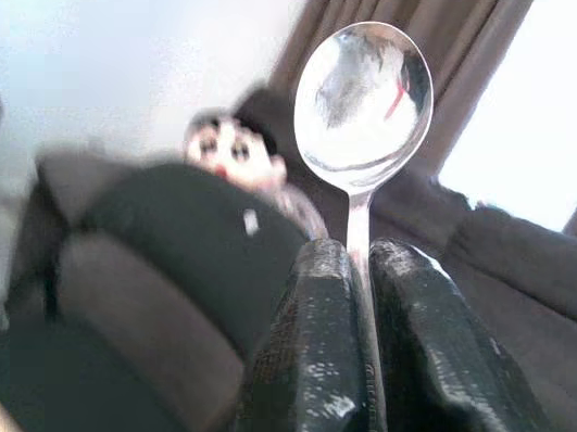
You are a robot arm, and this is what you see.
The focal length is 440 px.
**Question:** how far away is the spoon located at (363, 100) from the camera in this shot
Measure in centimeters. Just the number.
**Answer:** 13.6

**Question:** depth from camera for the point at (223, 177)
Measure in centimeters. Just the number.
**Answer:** 90.1

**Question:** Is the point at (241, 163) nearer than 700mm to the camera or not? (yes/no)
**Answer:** No.

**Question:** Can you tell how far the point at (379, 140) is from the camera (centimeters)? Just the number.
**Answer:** 13.4

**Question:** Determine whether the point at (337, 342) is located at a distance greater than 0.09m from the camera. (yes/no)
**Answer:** No.

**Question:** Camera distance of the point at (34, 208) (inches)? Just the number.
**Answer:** 35.1

